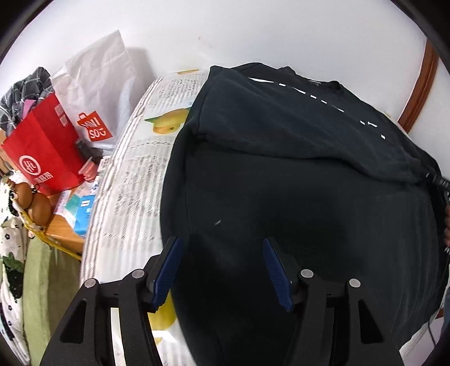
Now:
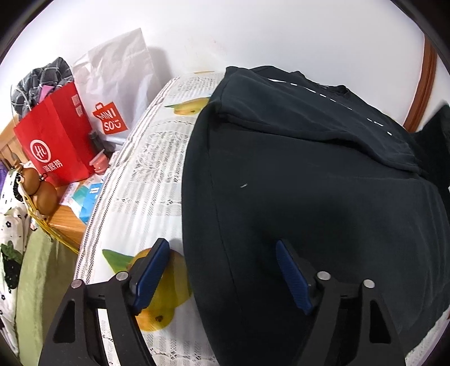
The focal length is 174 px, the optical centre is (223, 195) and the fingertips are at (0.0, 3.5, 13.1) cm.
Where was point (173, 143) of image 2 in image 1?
[152, 169]
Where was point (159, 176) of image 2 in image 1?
[140, 209]
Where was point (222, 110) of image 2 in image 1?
[200, 131]
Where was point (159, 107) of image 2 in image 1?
[139, 120]
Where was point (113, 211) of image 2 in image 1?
[103, 246]
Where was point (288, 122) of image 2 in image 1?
[272, 140]
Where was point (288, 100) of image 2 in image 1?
[274, 111]
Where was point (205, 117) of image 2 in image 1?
[182, 141]
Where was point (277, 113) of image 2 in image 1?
[260, 128]
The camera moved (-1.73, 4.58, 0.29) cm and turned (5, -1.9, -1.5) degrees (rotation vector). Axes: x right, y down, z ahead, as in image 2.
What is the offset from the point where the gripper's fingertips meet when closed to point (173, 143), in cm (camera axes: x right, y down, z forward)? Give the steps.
Match in image 1: (152, 169)
Lens distortion: small
With the camera's turn undone = (152, 169) rotated by (-5, 1.9, 1.5) degrees = (160, 183)
Shift in y = 183 - 143 = 40 px
Pixels from centre = 183 - 195 = -12 px
Depth = (focal length * move down - pixels from centre * move ahead) / shift = (174 * 4.58 - (-12) * 0.29) / 40 = (796.92 - (-3.48)) / 40 = 800.4 / 40 = 20.0 cm
Right of the camera ≈ -6.0 cm
Down from the camera ≈ -6.3 cm
Offset = (right, down, depth) - fingertips = (-6.0, -6.3, 20.0) - (0.0, 3.5, 13.1) = (-6.0, -9.8, 6.9) cm
Between the fingers? no
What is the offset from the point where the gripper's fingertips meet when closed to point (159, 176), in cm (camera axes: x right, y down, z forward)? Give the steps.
Match in image 1: (140, 209)
Lens distortion: small
With the camera's turn undone = (140, 209) rotated by (-5, 1.9, 1.5) degrees = (146, 222)
Shift in y = 222 - 176 = 46 px
Pixels from centre = 222 - 195 = 27 px
Depth = (focal length * move down - pixels from centre * move ahead) / shift = (174 * 4.58 - 27 * 0.29) / 46 = (796.92 - 7.83) / 46 = 789.09 / 46 = 17.2 cm
Right of the camera ≈ -6.7 cm
Down from the camera ≈ -1.9 cm
Offset = (right, down, depth) - fingertips = (-6.7, -1.9, 17.2) - (0.0, 3.5, 13.1) = (-6.7, -5.4, 4.1) cm
Between the fingers? no
